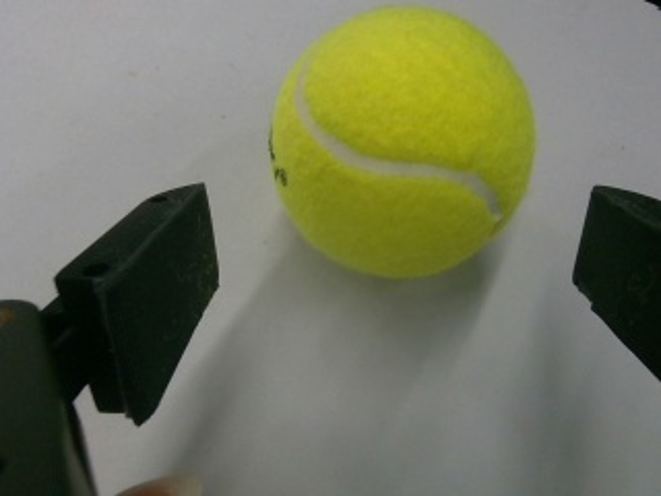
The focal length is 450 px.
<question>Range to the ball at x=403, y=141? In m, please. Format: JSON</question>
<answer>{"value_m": 0.087}</answer>
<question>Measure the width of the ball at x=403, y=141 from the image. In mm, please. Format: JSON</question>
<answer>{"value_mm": 60}</answer>
